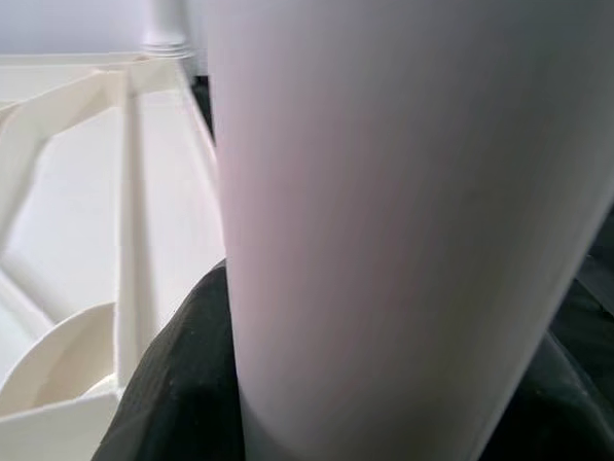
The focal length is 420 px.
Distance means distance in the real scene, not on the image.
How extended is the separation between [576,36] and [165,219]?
0.692 feet

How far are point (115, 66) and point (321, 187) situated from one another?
0.495 meters

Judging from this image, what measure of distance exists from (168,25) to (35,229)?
1.175 ft

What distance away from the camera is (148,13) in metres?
0.473

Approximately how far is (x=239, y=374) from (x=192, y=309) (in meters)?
0.013

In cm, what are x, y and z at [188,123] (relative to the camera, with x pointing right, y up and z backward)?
(-9.5, 8.6, -33.3)

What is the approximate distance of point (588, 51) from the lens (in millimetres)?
41

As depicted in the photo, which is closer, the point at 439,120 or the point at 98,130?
the point at 439,120

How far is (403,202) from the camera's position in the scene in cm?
4.9

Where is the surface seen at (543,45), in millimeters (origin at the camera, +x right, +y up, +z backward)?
(23, 18, -40)

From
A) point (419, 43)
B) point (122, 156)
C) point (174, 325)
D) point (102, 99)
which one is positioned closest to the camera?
point (419, 43)

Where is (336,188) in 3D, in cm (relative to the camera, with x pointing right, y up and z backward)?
(0.4, 0.5, -5.0)

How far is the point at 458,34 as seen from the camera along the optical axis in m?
0.040

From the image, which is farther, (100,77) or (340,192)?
(100,77)

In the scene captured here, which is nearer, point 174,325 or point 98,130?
point 174,325

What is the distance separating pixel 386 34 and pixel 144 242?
0.624 ft

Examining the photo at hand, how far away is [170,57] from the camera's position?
1.553 feet

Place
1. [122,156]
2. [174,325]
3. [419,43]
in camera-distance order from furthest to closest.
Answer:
[122,156], [174,325], [419,43]

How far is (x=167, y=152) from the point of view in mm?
292

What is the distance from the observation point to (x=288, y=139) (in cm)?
4.9

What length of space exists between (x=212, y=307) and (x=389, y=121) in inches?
1.53

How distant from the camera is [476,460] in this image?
62mm

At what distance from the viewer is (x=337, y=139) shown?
0.047m
